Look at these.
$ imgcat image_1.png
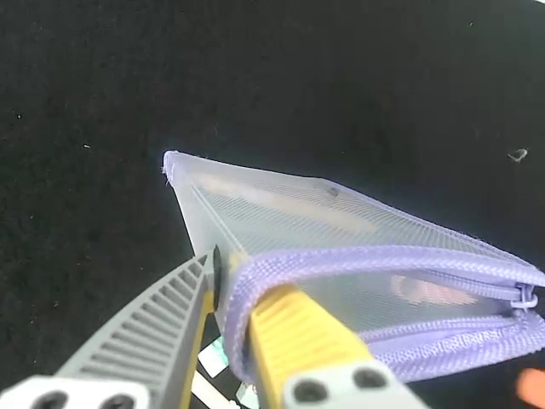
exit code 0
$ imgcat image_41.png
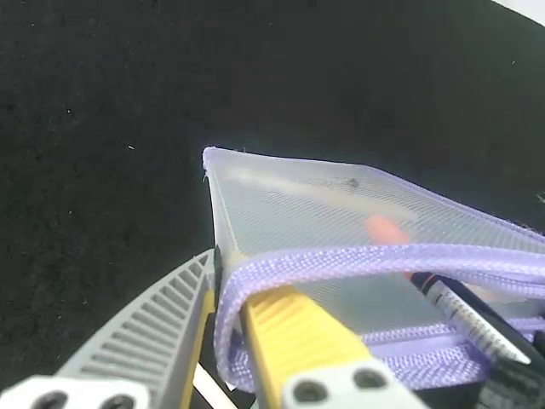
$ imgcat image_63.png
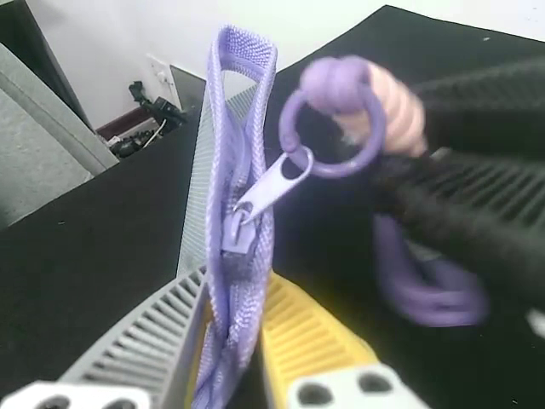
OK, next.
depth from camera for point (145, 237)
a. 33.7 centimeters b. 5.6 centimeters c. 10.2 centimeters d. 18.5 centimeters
a
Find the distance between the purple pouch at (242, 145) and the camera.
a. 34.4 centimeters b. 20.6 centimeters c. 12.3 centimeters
c
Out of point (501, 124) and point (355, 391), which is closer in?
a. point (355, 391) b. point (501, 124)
a
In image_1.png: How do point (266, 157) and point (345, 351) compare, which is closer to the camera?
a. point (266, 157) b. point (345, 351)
b
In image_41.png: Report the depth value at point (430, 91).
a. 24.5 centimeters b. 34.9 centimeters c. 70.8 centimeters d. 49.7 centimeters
b
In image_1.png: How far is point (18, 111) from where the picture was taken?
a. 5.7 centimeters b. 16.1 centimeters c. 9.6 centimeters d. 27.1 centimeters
d
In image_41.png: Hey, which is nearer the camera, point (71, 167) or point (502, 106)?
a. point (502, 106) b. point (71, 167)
b
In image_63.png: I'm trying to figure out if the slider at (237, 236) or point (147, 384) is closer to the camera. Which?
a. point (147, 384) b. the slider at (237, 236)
a
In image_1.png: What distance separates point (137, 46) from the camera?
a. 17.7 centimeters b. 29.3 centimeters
b
